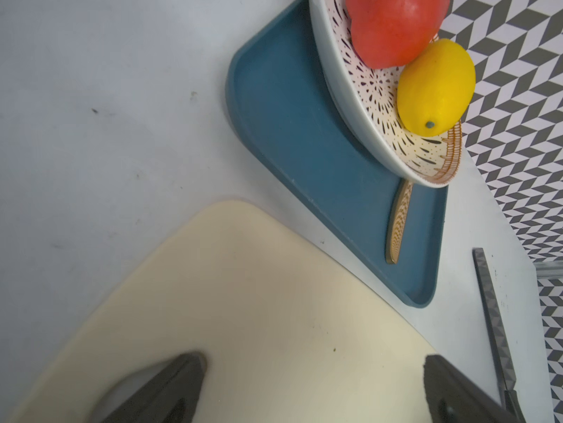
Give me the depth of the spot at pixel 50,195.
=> 84 millimetres
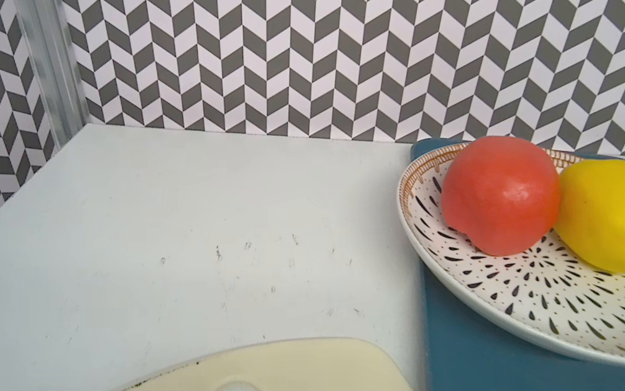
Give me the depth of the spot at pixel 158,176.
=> 386 millimetres
